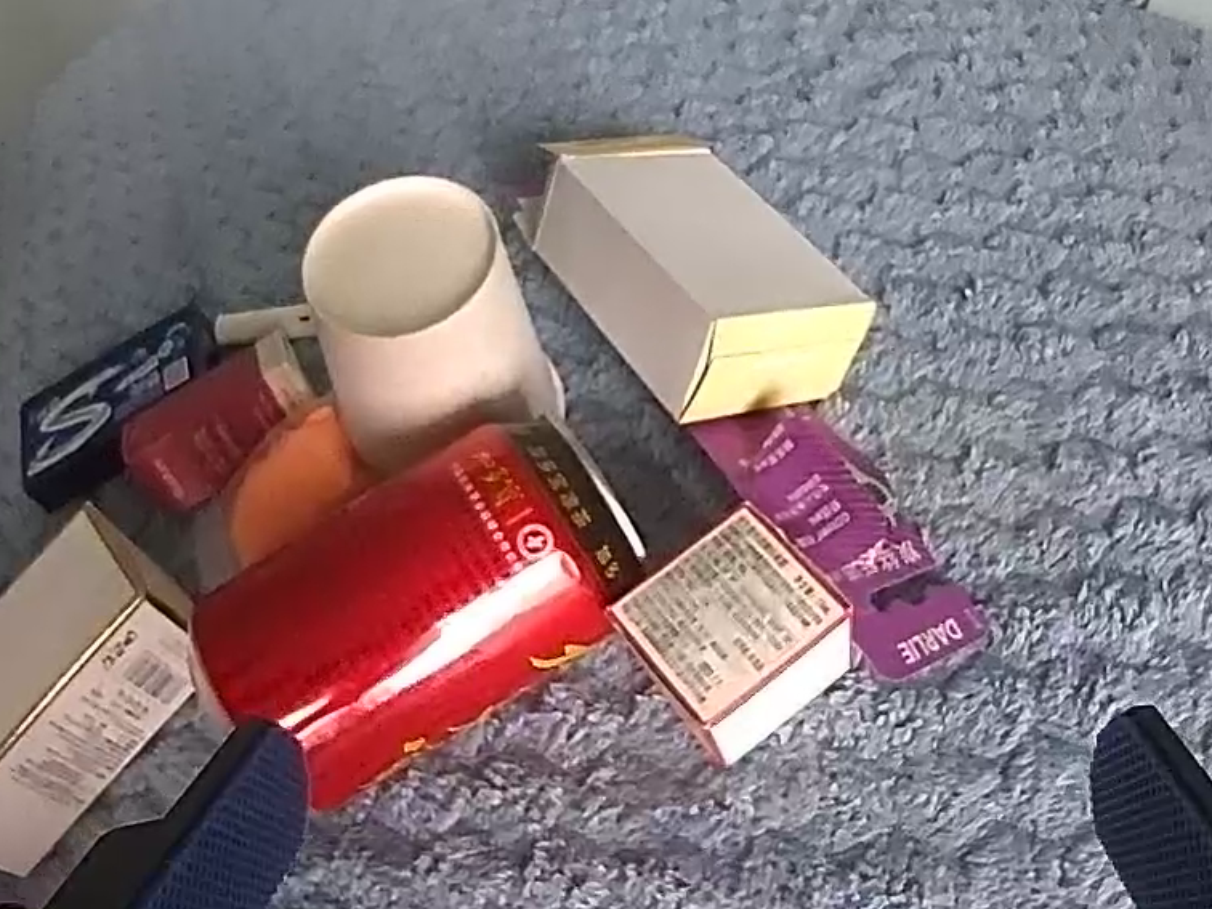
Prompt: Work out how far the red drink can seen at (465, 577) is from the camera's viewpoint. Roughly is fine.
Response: Around 22 cm.

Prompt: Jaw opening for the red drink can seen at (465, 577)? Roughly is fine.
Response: I'd put it at 6 cm.

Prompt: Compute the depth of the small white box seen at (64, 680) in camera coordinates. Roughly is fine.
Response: Roughly 23 cm.

